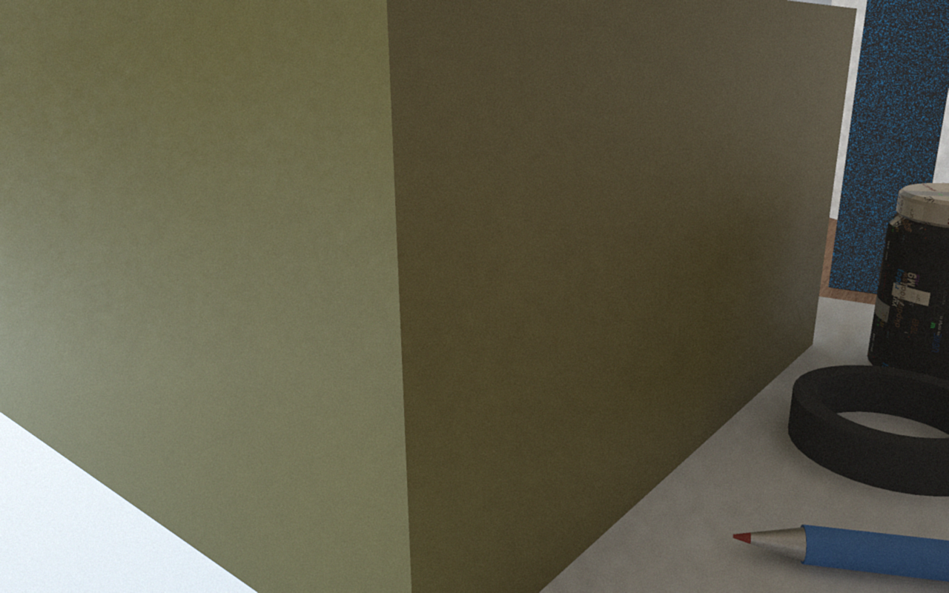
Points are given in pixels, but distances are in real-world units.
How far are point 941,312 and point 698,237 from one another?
0.624 ft

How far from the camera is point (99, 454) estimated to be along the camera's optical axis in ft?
1.202

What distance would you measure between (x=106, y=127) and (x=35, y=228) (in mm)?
97

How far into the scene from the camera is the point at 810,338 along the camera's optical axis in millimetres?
531

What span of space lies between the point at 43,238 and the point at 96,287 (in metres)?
0.047

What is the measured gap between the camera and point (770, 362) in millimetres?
470

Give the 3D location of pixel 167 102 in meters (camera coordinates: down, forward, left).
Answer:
(-0.064, 0.253, 0.101)

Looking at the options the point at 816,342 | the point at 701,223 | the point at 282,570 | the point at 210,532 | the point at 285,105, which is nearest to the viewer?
the point at 285,105

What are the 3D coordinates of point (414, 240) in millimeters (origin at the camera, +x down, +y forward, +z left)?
(-15, 205, 16)

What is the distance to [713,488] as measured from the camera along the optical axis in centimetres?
36.3

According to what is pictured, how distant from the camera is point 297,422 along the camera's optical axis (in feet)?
0.821

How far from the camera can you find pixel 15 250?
1.219 ft

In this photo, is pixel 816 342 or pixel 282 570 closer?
pixel 282 570

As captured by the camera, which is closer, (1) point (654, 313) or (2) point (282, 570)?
(2) point (282, 570)

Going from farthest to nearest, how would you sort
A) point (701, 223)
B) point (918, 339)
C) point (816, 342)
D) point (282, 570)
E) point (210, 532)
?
1. point (816, 342)
2. point (918, 339)
3. point (701, 223)
4. point (210, 532)
5. point (282, 570)

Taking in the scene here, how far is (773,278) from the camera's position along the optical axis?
1.458ft

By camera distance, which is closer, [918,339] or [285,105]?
[285,105]

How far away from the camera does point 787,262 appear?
0.458 metres

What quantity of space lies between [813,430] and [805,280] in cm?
14.2

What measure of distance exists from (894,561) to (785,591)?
0.143 ft

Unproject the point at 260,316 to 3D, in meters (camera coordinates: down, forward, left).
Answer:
(0.007, 0.249, 0.069)

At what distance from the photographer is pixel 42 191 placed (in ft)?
1.098
